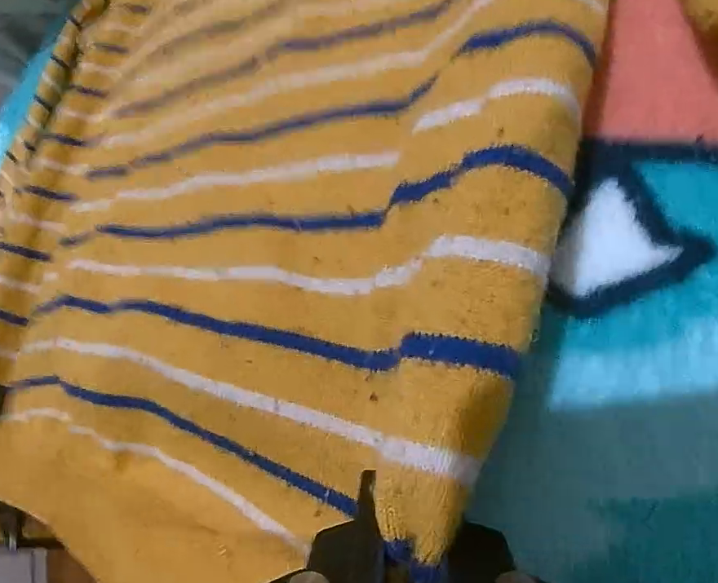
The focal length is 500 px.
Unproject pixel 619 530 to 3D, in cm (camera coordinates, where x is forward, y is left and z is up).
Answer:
(9.8, -6.2, -5.6)

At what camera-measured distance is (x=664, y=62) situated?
11.9 cm

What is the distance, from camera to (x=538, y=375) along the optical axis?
11.8cm

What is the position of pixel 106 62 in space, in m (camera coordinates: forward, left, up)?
(0.330, 0.198, 0.184)

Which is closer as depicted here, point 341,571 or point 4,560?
point 341,571

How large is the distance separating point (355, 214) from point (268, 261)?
34 mm

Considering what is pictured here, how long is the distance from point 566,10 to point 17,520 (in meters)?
1.965

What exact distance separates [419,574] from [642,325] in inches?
3.05

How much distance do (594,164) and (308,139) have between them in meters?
0.096

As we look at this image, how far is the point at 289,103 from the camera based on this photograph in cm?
18.6

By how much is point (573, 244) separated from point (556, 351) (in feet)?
0.094

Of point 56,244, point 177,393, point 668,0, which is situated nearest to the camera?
point 668,0

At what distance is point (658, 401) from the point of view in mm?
101

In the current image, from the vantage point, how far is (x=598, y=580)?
0.097 meters

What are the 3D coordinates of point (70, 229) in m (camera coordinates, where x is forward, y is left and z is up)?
(0.273, 0.178, 0.043)

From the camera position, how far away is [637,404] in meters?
0.103

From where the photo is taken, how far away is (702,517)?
87 mm

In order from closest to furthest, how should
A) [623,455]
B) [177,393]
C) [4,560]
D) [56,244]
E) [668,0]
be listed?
[623,455]
[668,0]
[177,393]
[56,244]
[4,560]

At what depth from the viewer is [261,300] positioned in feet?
0.521

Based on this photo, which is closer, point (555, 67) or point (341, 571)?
point (341, 571)

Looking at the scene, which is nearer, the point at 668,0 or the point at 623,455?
the point at 623,455

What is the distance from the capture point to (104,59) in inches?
13.07
